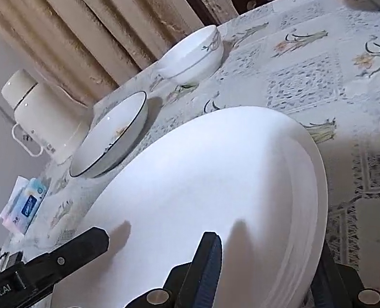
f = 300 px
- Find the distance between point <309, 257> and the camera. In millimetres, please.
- Roughly 86 mm from the viewpoint.
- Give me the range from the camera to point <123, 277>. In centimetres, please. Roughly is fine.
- I'd estimate 19 cm.
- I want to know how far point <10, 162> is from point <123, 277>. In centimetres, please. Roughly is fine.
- Straight line: 121 cm.
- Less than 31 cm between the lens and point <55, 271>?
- yes
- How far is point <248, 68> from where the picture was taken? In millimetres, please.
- Point <248, 68> sits about 377 mm away.
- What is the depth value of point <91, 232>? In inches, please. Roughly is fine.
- I'd say 8 in.
